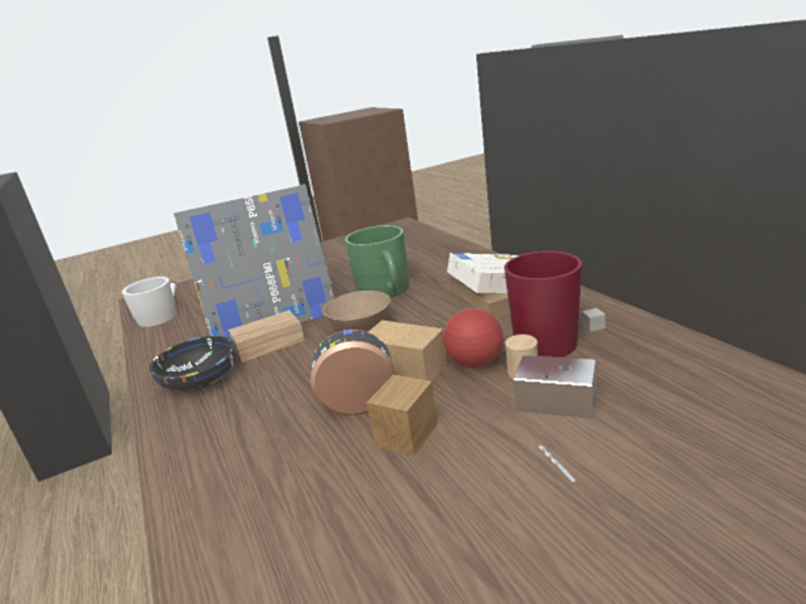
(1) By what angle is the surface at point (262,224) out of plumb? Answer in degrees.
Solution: 14 deg
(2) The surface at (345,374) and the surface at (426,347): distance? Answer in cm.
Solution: 9.6cm
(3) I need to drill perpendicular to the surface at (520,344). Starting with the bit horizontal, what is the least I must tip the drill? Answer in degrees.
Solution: 88 deg
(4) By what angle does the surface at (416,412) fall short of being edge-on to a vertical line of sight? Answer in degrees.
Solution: 1 deg
